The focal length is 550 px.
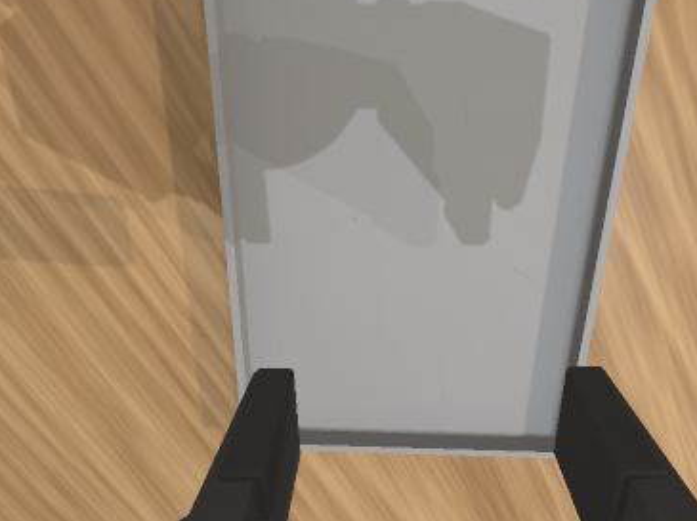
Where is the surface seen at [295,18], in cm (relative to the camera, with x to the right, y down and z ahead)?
(-1.6, -7.8, 17.6)

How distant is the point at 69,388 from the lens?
246mm

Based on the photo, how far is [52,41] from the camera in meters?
0.189

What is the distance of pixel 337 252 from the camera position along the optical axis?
0.207m

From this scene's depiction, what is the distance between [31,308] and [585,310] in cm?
21.8

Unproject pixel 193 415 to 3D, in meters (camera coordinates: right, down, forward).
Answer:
(-0.066, 0.067, 0.246)

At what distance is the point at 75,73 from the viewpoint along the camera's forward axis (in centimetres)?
19.2

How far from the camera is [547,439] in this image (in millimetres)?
232

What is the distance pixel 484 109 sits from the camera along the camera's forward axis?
0.181 metres

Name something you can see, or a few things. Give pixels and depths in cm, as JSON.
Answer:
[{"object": "tray", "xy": [422, 132], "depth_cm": 18.6}]

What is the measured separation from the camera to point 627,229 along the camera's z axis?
197 mm

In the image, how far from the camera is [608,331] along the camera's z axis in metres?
0.214

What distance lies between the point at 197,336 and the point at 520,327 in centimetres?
13.1
